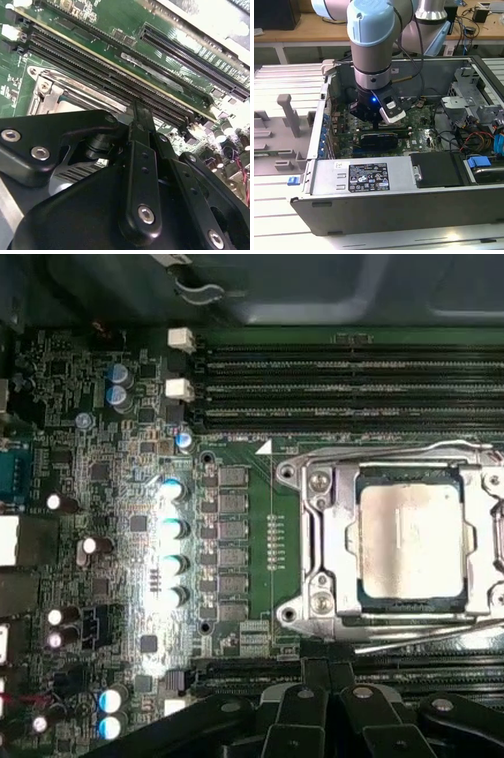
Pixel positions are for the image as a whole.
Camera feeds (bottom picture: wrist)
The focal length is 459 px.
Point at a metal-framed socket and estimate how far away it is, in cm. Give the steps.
Location: (318, 539)
Edge pixels: (397, 447), (410, 644)
Apparent size = sqrt((410 - 397)^2 + (644 - 447)^2) = 197 px
Actual size ≈ 7.8 cm
Depth = focal length * actual size / apparent size = 459 * 7.8 / 197 = 18.2 cm
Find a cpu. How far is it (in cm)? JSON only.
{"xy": [411, 539], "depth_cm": 17.7}
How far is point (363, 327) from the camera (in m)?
0.20
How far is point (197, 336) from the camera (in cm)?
18.0
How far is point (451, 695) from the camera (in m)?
0.11
